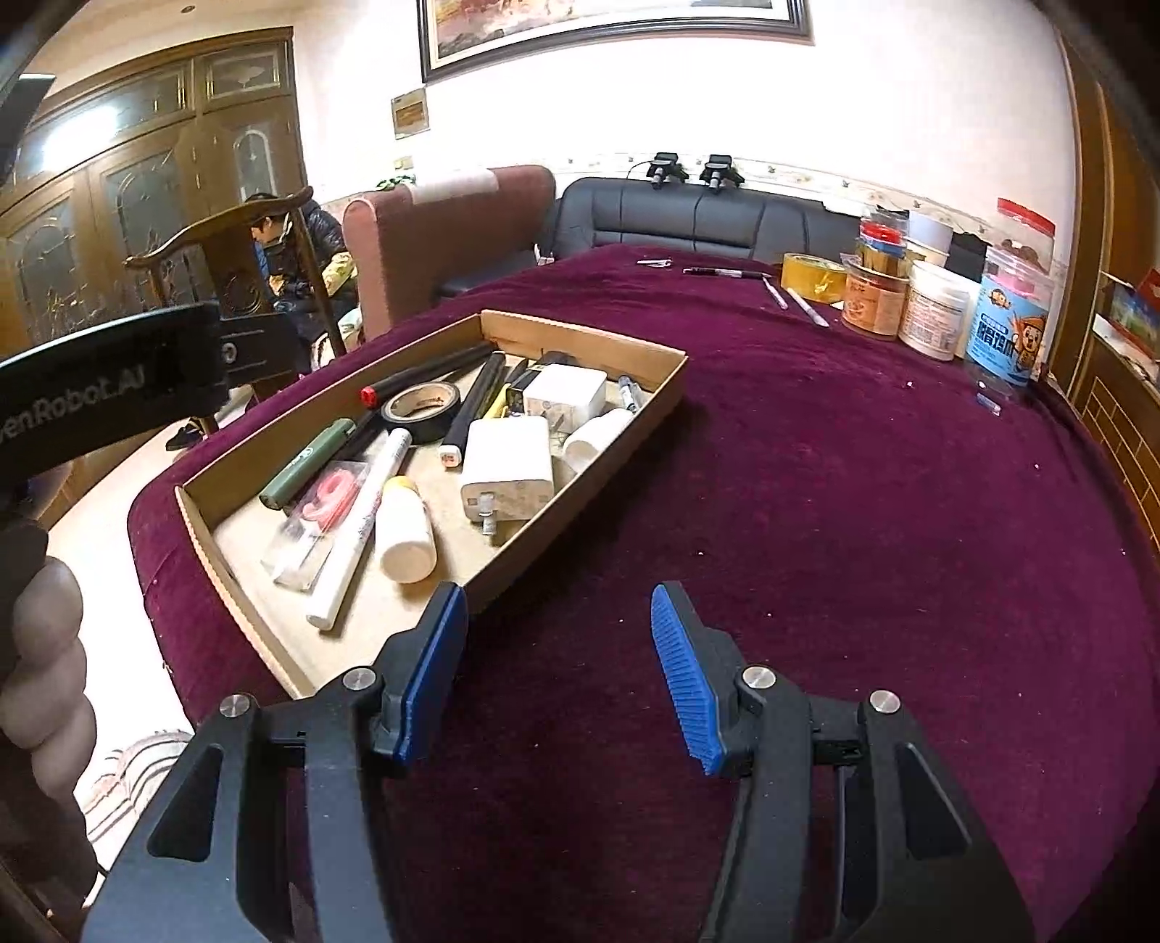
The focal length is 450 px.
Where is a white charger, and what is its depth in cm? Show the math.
Location: (505, 476)
Edges: (461, 479), (551, 470)
Apparent span = √((551 − 461)² + (479 − 470)²) = 90 px
Actual span ≈ 4.4 cm
Depth = focal length × actual span ÷ apparent span = 450 × 4.4 ÷ 90 = 22.0 cm
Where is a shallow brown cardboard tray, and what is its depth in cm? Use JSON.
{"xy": [231, 528], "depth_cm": 23.4}
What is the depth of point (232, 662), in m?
0.159
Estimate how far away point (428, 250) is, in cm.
130.5
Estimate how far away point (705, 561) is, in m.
0.203
